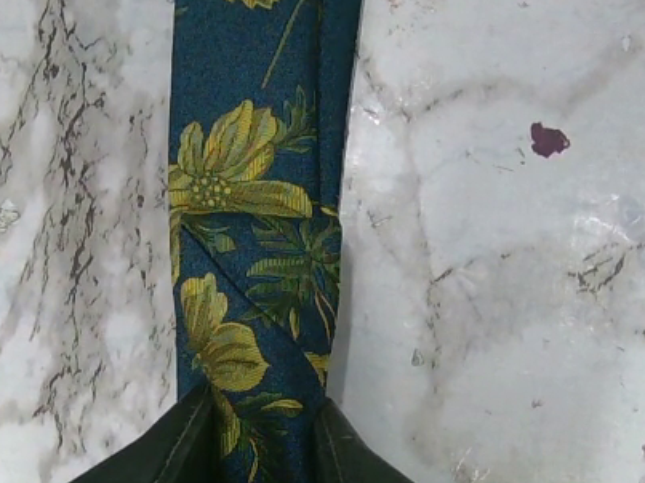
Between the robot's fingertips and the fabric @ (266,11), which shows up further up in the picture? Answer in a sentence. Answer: In the picture, the fabric @ (266,11) appears further up.
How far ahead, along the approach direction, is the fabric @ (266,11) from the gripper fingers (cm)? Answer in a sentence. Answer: The fingertips would draw even with the fabric after a forward move of 7.2 centimeters.
